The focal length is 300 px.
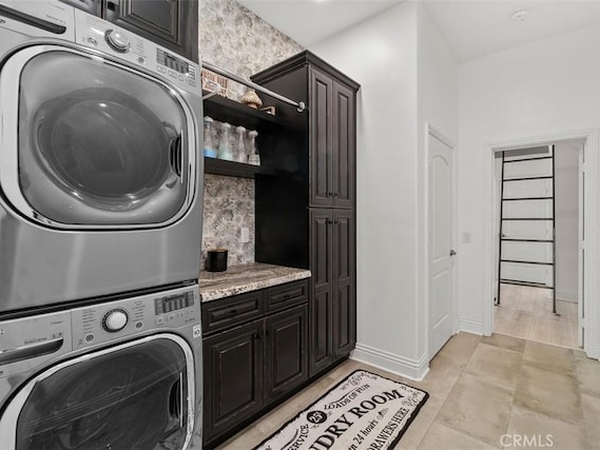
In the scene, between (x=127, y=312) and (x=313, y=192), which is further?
(x=313, y=192)

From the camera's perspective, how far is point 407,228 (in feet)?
8.03

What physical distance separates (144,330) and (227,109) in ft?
4.80

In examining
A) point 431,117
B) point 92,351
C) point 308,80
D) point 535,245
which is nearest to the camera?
point 92,351

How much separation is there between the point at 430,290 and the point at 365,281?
0.58m

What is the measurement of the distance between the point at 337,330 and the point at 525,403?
4.60 ft

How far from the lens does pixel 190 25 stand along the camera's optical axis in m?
1.38

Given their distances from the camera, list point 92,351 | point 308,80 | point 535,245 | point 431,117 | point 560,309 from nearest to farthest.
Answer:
point 92,351
point 308,80
point 431,117
point 560,309
point 535,245

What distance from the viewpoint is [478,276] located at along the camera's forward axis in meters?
3.26

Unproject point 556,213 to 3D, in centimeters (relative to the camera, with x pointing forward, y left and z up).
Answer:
(472, -421, 19)

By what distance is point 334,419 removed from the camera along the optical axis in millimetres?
1910

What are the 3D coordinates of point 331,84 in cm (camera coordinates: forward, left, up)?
(245, -27, 115)

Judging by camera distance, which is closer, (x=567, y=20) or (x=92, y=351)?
(x=92, y=351)

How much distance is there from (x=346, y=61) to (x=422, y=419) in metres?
2.97

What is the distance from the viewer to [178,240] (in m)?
1.27

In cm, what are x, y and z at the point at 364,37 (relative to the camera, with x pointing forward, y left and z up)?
(268, -59, 170)

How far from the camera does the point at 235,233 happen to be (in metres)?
2.47

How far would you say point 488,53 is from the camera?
10.4ft

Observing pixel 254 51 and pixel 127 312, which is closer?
pixel 127 312

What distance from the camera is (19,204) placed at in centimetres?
91

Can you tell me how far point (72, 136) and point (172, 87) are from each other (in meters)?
0.44

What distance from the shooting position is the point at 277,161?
2.46 meters

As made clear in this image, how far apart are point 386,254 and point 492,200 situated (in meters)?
1.62
